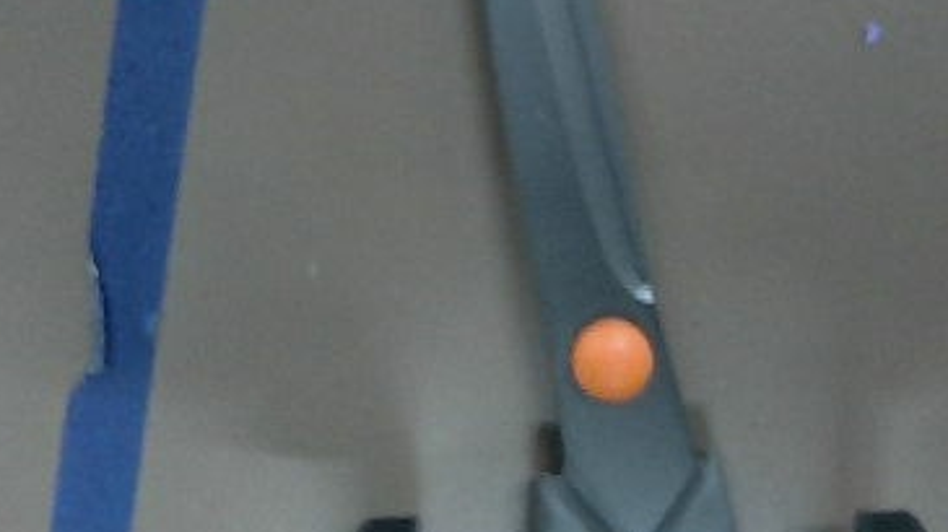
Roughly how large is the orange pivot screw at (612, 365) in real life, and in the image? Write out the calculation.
True span ≈ 1.0 cm
Opposite edges: (612, 317), (612, 403)
Span in pixels = 403 - 317 = 86 px
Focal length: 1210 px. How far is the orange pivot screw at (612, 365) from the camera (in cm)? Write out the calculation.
Distance = focal length * true span / span in pixels = 1210 * 1.0 / 86 = 14.1 cm
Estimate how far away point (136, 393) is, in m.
0.15
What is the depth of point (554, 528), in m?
0.15
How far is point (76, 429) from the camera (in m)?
0.15
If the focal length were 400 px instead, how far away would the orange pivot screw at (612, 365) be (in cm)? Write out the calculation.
Distance = focal length * true span / span in pixels = 400 * 1.0 / 86 = 4.7 cm
